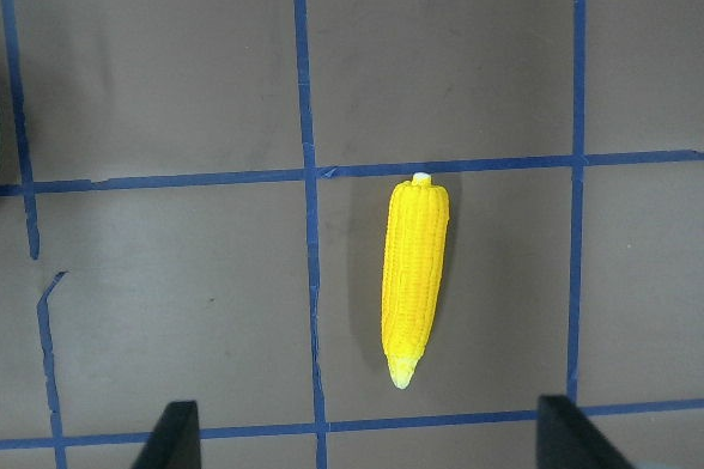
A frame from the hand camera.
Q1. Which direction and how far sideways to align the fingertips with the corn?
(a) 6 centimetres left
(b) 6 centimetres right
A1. (b)

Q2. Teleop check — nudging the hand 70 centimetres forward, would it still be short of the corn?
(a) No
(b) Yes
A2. (a)

